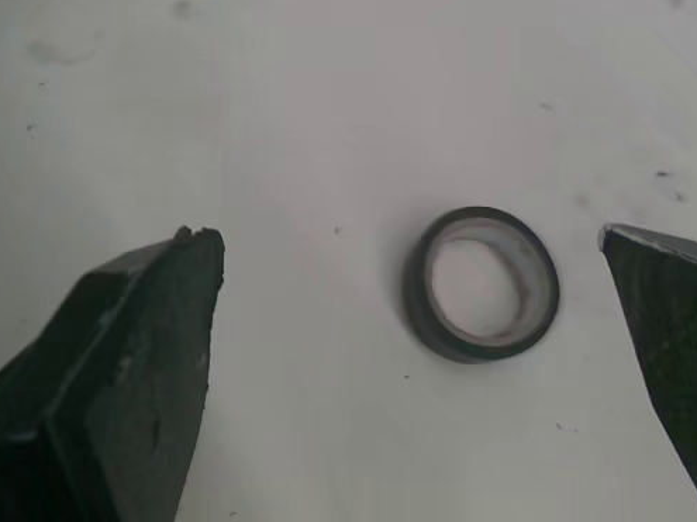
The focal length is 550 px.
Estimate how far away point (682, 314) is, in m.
0.076
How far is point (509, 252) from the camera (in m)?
0.187
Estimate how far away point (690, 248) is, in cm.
7.9
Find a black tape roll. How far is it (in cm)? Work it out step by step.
Position in the image: (490, 227)
Opposite edges: (404, 284), (558, 284)
Apparent span = 558 - 404 = 154 px
Actual span ≈ 5.1 cm
Depth = focal length · actual span / apparent span = 550 · 5.1 / 154 = 18.2 cm
